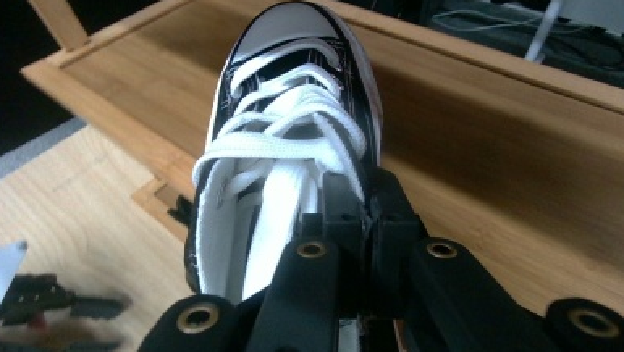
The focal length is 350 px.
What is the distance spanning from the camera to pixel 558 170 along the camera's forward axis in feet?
0.645

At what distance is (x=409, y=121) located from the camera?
230 millimetres

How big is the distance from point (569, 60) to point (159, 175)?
184.3 cm

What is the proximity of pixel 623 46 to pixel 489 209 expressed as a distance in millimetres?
1959

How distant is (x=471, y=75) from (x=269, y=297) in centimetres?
25.0

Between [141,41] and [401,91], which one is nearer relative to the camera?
[401,91]

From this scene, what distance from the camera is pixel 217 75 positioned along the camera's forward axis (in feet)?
0.906

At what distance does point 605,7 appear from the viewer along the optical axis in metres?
1.205

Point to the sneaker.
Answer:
(291, 123)

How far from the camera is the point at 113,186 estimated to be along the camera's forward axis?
45.5 cm

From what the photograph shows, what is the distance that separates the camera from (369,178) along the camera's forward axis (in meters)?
0.106

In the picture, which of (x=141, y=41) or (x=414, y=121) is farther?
(x=141, y=41)

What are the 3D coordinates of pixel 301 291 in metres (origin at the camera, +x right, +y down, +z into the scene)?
(-0.002, 0.020, 0.062)

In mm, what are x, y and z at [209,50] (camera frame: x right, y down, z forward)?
(-86, -106, 298)

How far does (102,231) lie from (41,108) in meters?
0.634

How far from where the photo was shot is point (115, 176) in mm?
466

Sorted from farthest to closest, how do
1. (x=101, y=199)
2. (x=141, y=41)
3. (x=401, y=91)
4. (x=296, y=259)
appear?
(x=101, y=199) > (x=141, y=41) > (x=401, y=91) > (x=296, y=259)

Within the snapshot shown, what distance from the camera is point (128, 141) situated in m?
0.229
